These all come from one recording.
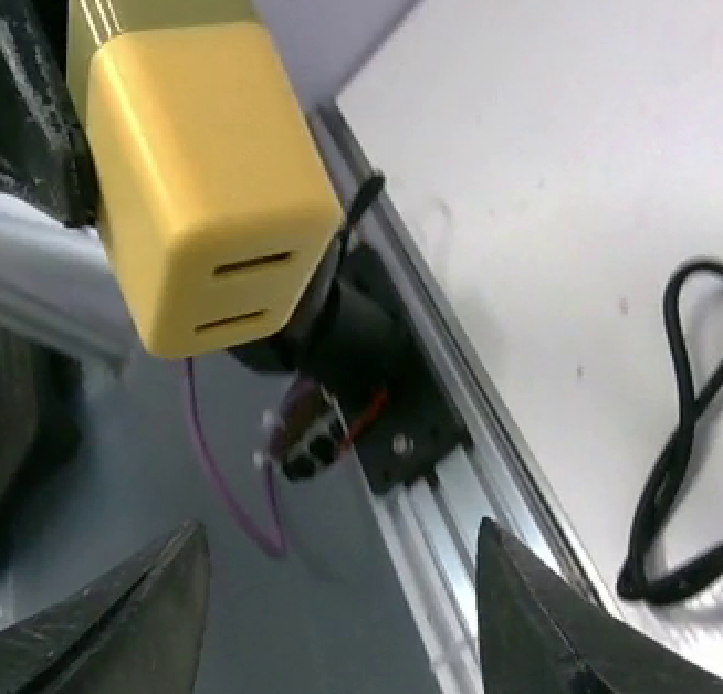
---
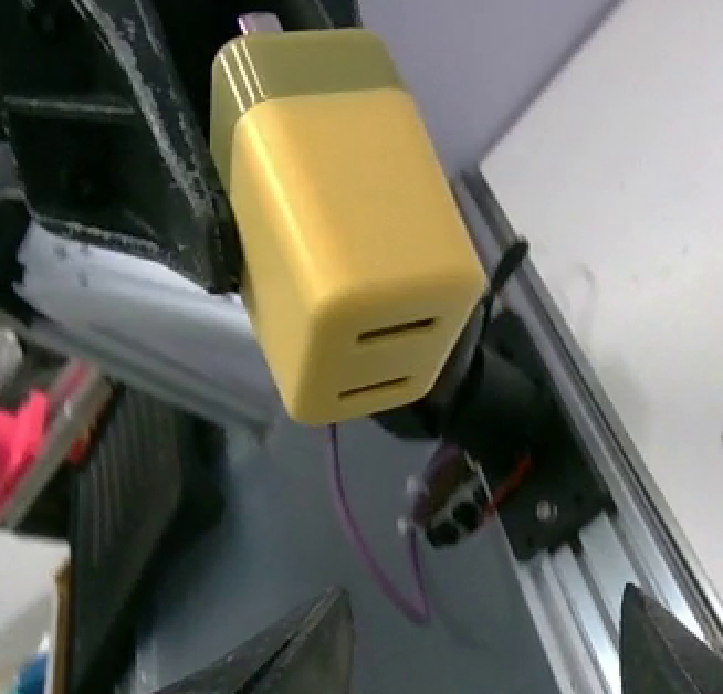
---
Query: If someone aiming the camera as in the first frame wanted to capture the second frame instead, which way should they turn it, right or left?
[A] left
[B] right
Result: A
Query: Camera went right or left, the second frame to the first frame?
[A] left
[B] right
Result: B
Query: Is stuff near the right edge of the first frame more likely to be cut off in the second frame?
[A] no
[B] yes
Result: B
